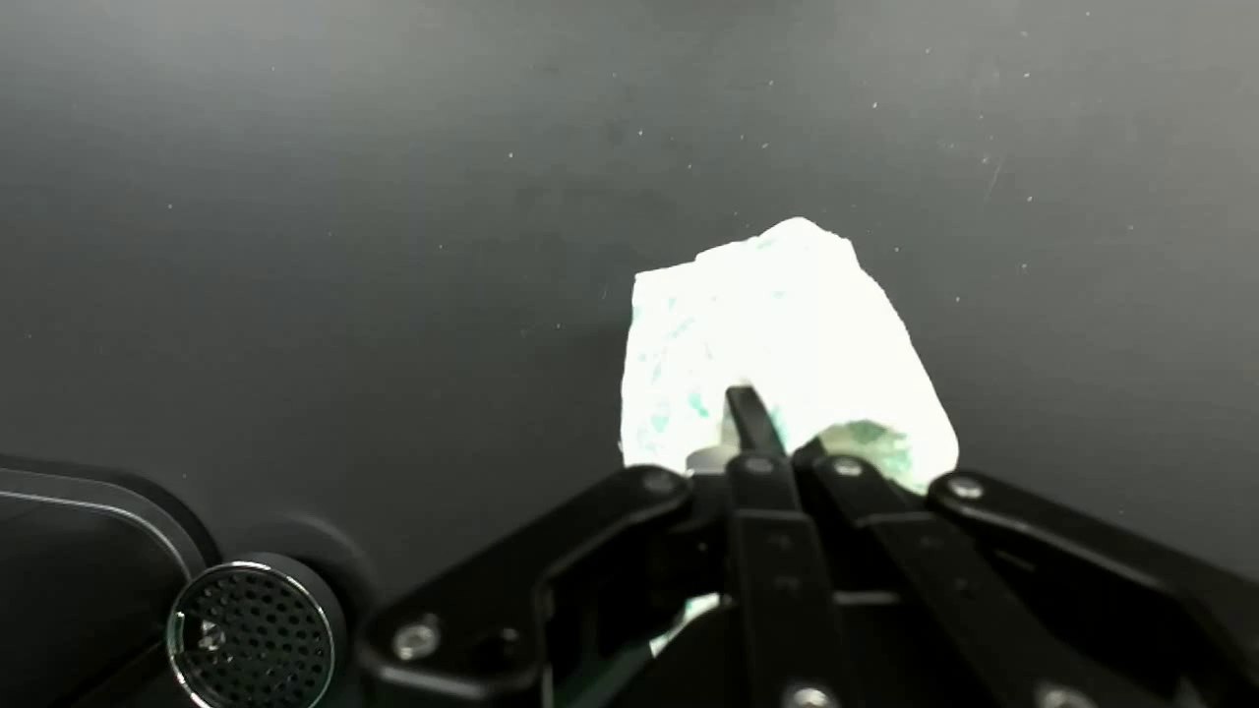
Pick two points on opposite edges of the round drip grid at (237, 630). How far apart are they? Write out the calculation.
Actual size: about 9.3 cm
Edge pixels: (166, 630), (344, 630)
Size in pixels = 344 - 166 = 178 px
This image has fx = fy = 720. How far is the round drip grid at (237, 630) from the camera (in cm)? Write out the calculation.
Depth = focal length * actual size / size in pixels = 720 * 9.3 / 178 = 37.6 cm
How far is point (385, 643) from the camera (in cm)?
8.4
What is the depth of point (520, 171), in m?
0.36
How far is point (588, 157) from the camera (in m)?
0.35
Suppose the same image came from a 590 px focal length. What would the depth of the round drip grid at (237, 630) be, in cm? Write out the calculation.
Depth = focal length * actual size / size in pixels = 590 * 9.3 / 178 = 30.8 cm
